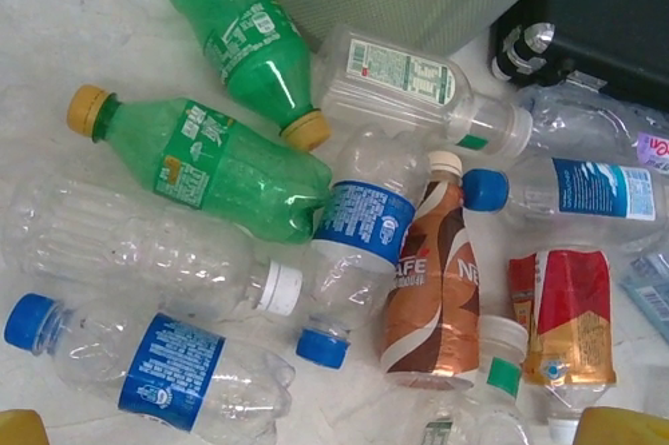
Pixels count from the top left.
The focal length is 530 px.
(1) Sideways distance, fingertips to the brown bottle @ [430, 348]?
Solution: Right by 0.073 m
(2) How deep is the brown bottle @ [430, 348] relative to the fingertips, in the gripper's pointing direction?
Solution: 0.180 m
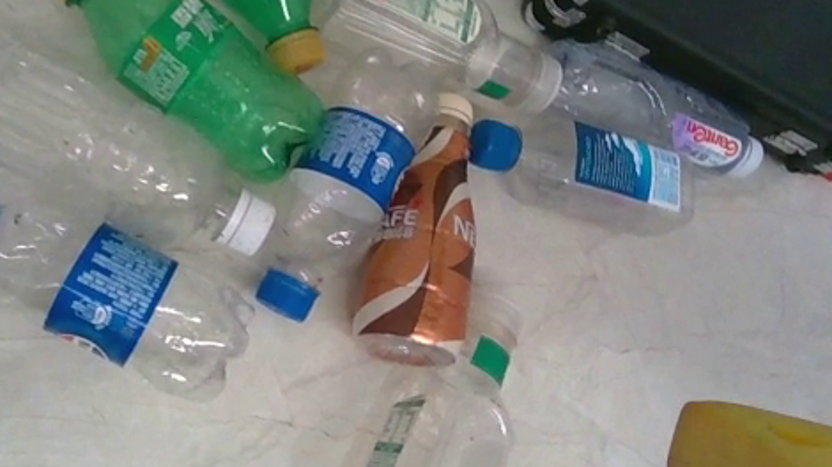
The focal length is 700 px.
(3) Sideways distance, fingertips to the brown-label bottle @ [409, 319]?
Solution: Right by 0.048 m
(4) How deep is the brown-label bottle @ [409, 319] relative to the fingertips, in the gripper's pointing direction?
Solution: 0.218 m
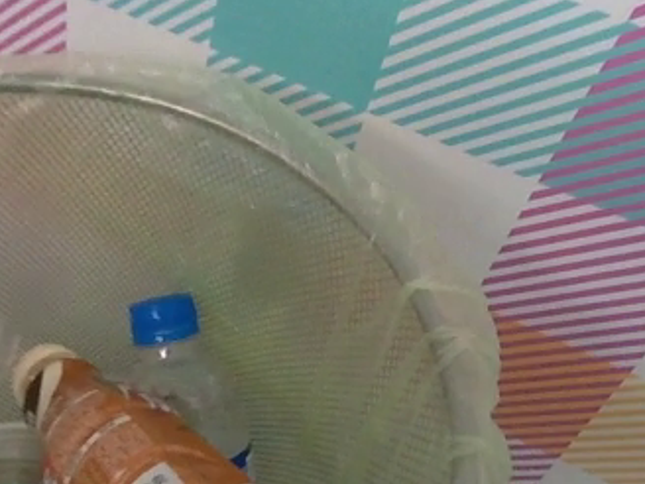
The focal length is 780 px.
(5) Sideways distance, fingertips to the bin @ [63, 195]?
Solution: Left by 0.085 m
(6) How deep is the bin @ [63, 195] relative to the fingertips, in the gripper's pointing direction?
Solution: 0.229 m
